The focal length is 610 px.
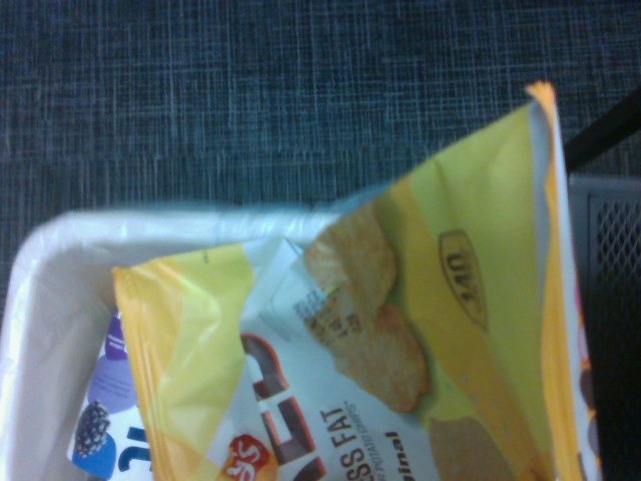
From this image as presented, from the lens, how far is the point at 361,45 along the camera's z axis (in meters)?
0.41

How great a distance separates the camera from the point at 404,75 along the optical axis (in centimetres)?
41.0

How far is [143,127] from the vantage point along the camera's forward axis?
0.41 m

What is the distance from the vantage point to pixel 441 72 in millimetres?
411

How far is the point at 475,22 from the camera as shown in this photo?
1.354 ft

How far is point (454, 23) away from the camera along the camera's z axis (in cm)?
41.3

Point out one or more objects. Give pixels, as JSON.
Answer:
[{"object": "chip bag", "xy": [401, 331]}]

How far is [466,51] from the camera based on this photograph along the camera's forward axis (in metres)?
0.41
